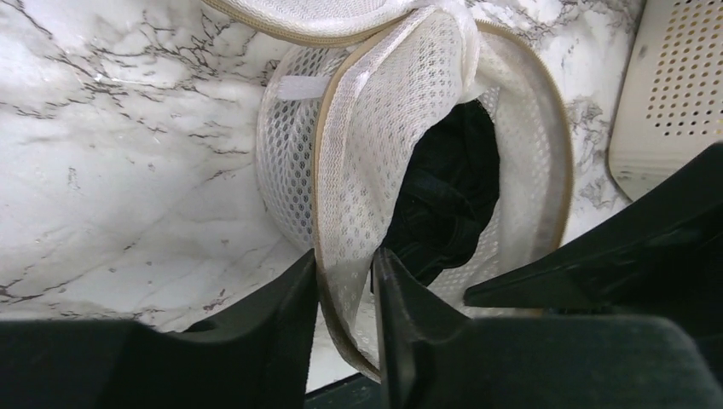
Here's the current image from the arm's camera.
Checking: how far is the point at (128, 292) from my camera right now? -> Approximately 17.2 cm.
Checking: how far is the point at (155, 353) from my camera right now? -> Approximately 3.6 cm.
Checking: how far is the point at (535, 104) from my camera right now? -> Approximately 20.4 cm.
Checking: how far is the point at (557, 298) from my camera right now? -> Approximately 17.2 cm.
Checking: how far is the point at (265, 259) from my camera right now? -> Approximately 21.1 cm.
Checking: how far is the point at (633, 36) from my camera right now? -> Approximately 45.4 cm.
